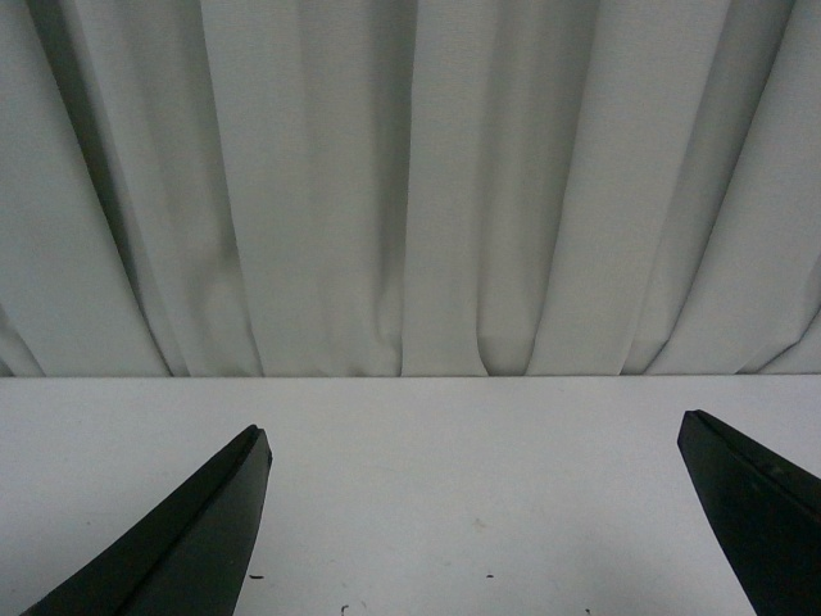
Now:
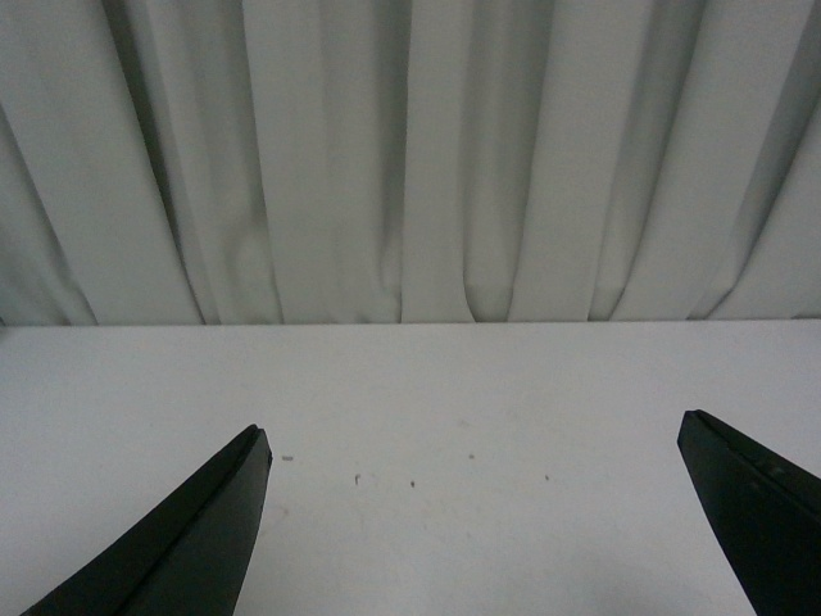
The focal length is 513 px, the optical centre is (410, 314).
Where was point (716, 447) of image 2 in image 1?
on the gripper
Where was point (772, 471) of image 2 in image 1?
on the gripper
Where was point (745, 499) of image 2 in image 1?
on the gripper
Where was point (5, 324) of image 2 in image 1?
out of view
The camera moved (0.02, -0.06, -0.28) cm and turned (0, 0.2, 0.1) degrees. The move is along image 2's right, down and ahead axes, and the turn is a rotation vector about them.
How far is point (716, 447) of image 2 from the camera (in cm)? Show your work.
In image 1: it moves with the camera, so can't triangulate
Estimated depth ~ 8.8 cm
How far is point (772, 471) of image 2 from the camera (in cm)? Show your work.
In image 1: it moves with the camera, so can't triangulate
Estimated depth ~ 7.8 cm
